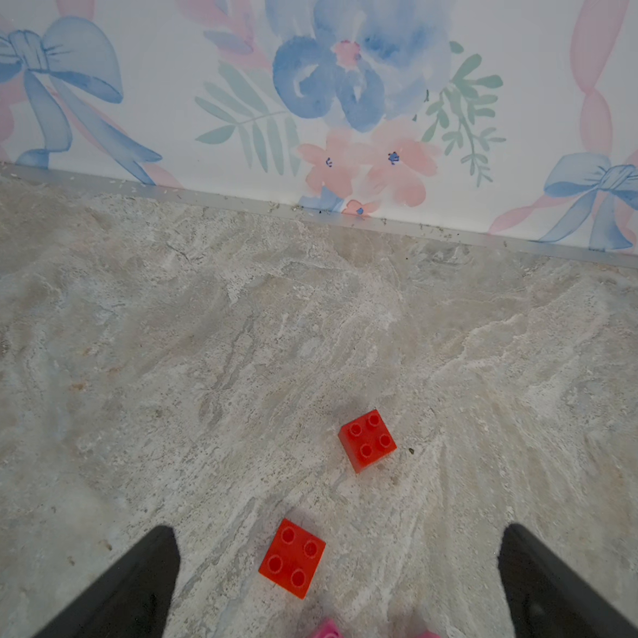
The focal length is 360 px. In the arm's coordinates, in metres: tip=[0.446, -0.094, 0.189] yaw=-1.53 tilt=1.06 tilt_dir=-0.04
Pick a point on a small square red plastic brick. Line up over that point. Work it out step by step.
Small square red plastic brick: at (295, 552)
Going straight down, the gripper lands at: (304, 567)
Gap right in the picture ≈ -0.006 m
Gap up in the picture ≈ 0.007 m
Picture right, in the arm's axes = (cos(yaw), sin(yaw)) = (cos(-1.53), sin(-1.53)) = (0.041, -0.999)
Picture up, in the arm's axes = (-sin(yaw), cos(yaw)) = (0.999, 0.041)
Move = gap right × picture right + gap up × picture up = -0.006 × (0.041, -0.999) + 0.007 × (0.999, 0.041) = (0.007, 0.006) m
New position = tip + move = (0.446, -0.094) + (0.007, 0.006) = (0.453, -0.088) m
Distance to move = √(0.007² + 0.006²) = 0.009 m
Lined up before moving (within 0.02 m)? 0.009 < 0.02, so yes
